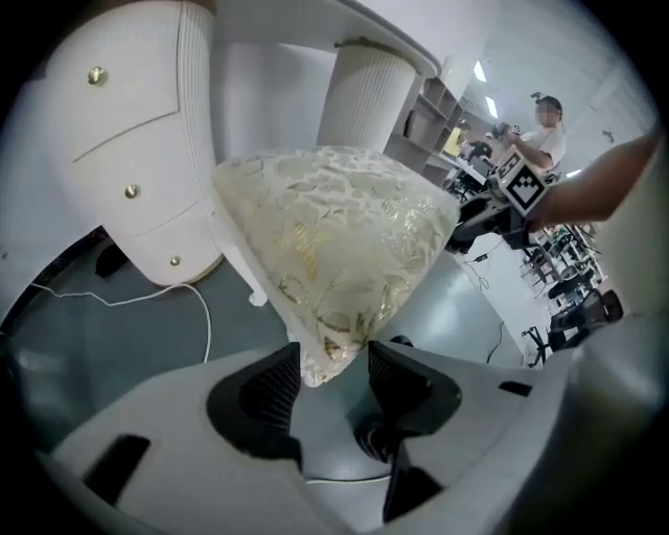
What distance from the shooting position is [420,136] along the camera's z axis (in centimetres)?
81.4

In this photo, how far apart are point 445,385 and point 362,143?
665mm

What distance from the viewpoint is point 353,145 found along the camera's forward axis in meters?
0.49

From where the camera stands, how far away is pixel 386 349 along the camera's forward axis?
0.08 m

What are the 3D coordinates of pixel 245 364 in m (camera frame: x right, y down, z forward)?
(-0.045, 0.050, 0.066)

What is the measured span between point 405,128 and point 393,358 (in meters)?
1.40

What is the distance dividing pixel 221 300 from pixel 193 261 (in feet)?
0.51

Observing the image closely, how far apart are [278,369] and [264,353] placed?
0.51 inches

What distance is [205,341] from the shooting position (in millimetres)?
308

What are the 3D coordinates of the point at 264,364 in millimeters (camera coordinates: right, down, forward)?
(-36, 51, 70)

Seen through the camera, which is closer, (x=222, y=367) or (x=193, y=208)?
(x=222, y=367)

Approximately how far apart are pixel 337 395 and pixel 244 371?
0.36 meters

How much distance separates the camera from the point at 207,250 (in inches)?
16.08

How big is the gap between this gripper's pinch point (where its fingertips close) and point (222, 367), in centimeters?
8.0

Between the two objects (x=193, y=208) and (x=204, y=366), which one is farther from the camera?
(x=193, y=208)

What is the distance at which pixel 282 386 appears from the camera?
0.252 feet

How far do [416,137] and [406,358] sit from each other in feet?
4.36

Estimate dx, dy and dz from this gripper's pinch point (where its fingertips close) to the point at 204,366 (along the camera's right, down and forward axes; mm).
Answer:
(-72, -4, -53)

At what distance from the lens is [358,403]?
29.8 cm

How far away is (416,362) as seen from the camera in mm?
61

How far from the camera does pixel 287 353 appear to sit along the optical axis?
3.35 inches

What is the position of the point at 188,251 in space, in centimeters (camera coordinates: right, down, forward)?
(-41.1, -4.1, 35.2)

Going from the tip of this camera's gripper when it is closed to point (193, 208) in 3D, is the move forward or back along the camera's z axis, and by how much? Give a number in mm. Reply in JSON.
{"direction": "forward", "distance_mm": 201}
